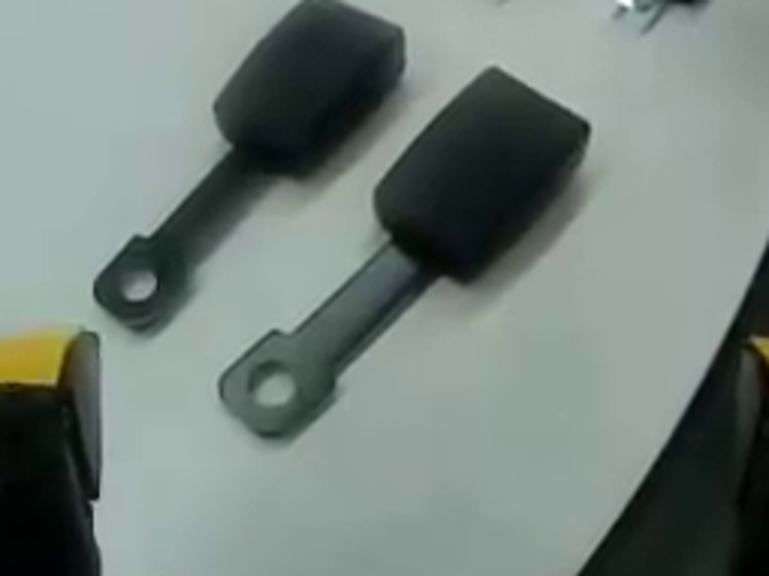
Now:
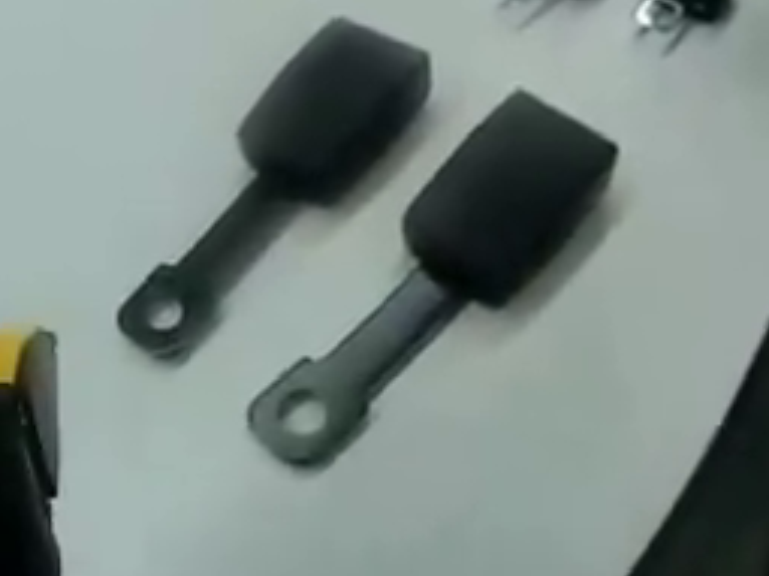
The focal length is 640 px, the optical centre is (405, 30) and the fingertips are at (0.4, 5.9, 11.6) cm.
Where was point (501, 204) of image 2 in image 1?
[473, 180]
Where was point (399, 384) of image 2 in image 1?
[368, 358]
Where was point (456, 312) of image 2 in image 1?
[426, 286]
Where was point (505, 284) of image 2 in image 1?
[474, 260]
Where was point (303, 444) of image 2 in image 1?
[272, 417]
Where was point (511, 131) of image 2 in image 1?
[483, 108]
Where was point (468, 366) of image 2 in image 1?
[437, 341]
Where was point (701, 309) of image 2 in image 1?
[671, 289]
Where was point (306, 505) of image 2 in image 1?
[273, 479]
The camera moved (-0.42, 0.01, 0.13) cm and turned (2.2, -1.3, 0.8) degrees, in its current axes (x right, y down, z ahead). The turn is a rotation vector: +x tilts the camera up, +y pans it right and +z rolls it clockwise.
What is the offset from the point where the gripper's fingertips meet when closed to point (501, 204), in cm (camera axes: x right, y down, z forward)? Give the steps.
Same point in image 1: (473, 180)
Lens distortion: too large to triangulate
Depth by eye ~ 20.5 cm
Right of the camera ~ 3.2 cm
Down from the camera ~ 5.7 cm
From the fingertips = (right, down, depth) - fingertips = (3.2, 5.7, 20.5) - (0.4, 5.9, 11.6) = (2.8, -0.2, 8.9) cm
Between the fingers? no
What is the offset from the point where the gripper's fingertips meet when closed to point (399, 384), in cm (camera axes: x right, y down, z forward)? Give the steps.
Same point in image 1: (368, 358)
Lens distortion: too large to triangulate
Depth by eye ~ 17.5 cm
Right of the camera ~ -0.2 cm
Down from the camera ~ 10.8 cm
From the fingertips = (right, down, depth) - fingertips = (-0.2, 10.8, 17.5) - (0.4, 5.9, 11.6) = (-0.6, 4.9, 5.9) cm
Between the fingers? no
